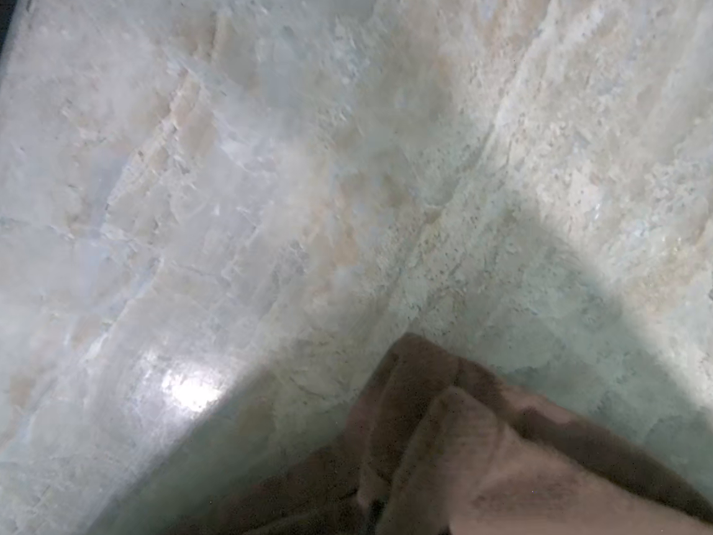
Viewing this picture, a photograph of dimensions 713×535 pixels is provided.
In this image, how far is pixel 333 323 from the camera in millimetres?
152

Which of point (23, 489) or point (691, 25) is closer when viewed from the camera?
point (691, 25)

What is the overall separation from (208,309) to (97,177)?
4.8 cm

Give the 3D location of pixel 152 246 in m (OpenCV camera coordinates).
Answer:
(-0.063, -0.006, 0.139)

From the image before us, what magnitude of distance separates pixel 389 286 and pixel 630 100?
0.102m

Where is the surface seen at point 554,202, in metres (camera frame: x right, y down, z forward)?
(0.071, -0.022, 0.144)

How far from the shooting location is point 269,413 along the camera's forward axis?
0.526 feet

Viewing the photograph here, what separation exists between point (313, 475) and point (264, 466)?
20 millimetres

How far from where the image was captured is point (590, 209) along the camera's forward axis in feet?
0.479

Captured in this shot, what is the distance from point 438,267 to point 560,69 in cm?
7.2

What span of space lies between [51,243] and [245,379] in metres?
0.071

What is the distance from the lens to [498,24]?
0.414ft

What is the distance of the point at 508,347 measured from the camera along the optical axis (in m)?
0.160

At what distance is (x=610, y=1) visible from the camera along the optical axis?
0.126 m

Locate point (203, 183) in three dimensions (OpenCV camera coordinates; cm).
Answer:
(-4.6, -2.4, 13.4)

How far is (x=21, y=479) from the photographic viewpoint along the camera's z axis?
0.524 ft

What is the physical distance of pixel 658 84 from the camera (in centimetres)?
13.5

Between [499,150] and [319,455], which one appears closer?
[499,150]

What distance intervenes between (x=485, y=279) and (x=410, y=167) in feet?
0.158

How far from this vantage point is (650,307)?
0.160m
